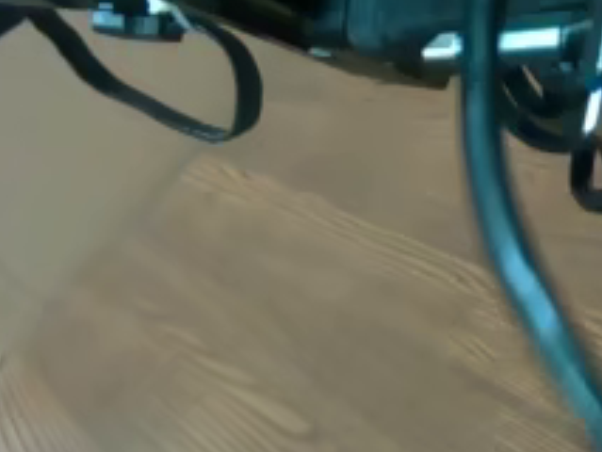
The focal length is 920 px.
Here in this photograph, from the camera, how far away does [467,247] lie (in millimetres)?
678

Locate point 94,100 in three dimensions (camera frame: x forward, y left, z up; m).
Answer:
(1.033, 0.207, 0.129)

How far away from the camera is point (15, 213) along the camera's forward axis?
1015 millimetres

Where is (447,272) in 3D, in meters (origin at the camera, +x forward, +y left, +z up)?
(0.673, -0.110, -0.035)

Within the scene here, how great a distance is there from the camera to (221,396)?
0.74m

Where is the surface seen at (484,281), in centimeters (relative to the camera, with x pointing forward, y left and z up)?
(64.0, -13.1, -3.9)

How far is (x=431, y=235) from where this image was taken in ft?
2.34

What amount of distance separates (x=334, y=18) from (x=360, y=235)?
59.7cm

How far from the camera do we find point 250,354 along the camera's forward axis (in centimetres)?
76.1

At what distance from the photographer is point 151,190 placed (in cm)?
108.5

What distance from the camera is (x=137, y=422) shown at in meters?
0.80

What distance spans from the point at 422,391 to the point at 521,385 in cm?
7.8

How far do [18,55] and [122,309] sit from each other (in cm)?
27.0

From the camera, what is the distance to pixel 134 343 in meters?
0.89

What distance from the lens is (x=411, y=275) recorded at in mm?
697
